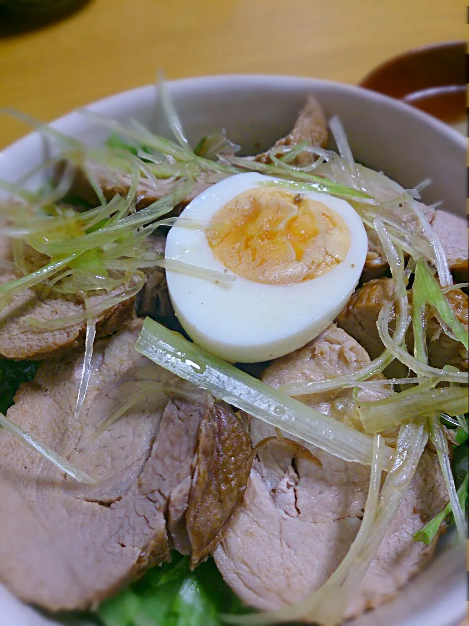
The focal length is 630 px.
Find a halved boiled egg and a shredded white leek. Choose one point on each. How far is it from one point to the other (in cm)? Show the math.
Halved boiled egg: pixel (265, 266), depth ≈ 15.2 cm
Shredded white leek: pixel (254, 395), depth ≈ 14.3 cm
Difference across the image ≈ 3.0 cm
Depth difference = 15.2 − 14.3 = 0.9 cm
Distance = √(difference across the image² + depth difference²) = √(3.0² + 0.9²) = 3.1 cm
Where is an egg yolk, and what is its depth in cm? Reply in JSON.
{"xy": [277, 237], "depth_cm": 15.4}
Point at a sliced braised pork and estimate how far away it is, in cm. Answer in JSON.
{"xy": [319, 502], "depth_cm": 14.2}
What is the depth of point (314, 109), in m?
0.191
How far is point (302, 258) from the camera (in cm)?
15.3
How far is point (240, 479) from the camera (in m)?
0.142
